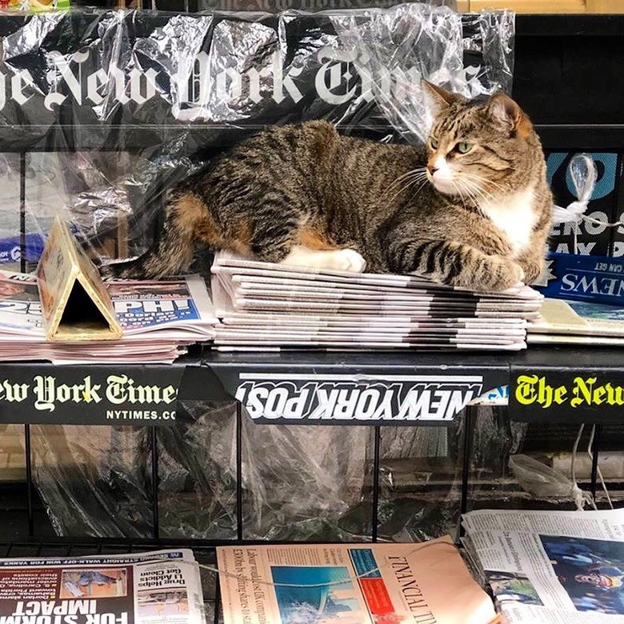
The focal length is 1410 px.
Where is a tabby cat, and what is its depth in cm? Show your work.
Pixel: (374, 202)
Edges: (105, 269), (546, 189)
Size in pixels = √((546 − 105)² + (269 − 189)²) = 448 px
Real size ≈ 45.8 cm
Distance = focal length × real size ÷ size in pixels = 1410 × 45.8 ÷ 448 = 144.1 cm
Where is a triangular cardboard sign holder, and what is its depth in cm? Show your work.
Pixel: (74, 292)
Edges: (54, 220), (90, 340)
Size in pixels = √((90 − 54)² + (340 − 220)²) = 125 px
Real size ≈ 11.3 cm
Distance = focal length × real size ÷ size in pixels = 1410 × 11.3 ÷ 125 = 127.5 cm
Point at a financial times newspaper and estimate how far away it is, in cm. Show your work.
Pixel: (351, 585)
Edges: (219, 580), (488, 597)
Size in pixels = √((488 − 219)² + (597 − 580)²) = 270 px
Real size ≈ 27.4 cm
Distance = focal length × real size ÷ size in pixels = 1410 × 27.4 ÷ 270 = 143.1 cm
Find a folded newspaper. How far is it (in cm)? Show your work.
Pixel: (358, 310)
Edges: (214, 302), (536, 317)
Size in pixels = √((536 − 214)² + (317 − 302)²) = 322 px
Real size ≈ 29.6 cm
Distance = focal length × real size ÷ size in pixels = 1410 × 29.6 ÷ 322 = 129.6 cm
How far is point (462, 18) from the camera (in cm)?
148.9
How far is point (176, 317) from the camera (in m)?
1.298
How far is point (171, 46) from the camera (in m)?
1.479
